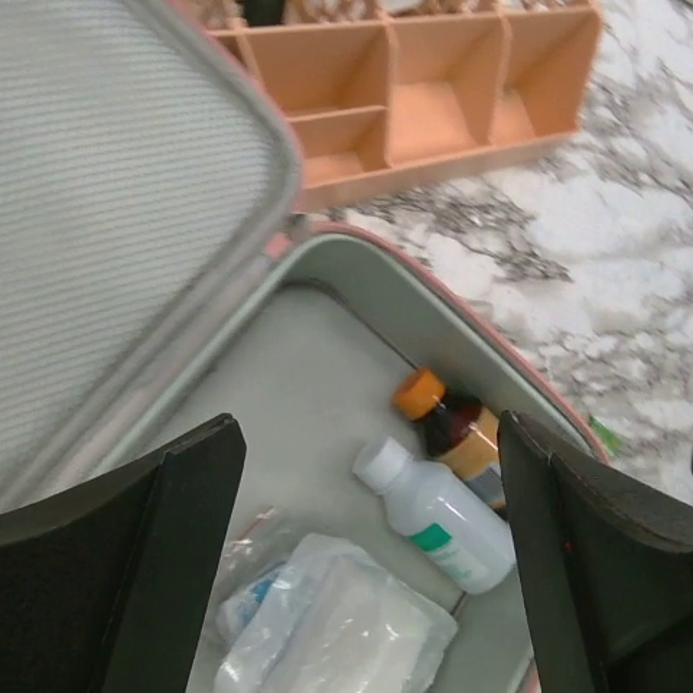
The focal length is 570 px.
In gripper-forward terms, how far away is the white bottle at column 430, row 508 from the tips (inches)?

1.9 inches

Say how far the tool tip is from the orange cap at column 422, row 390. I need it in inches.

6.7 inches

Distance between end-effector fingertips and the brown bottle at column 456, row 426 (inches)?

6.8 inches

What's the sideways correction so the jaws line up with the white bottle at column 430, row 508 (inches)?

right by 1.0 inches

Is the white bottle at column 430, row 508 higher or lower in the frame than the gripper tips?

lower

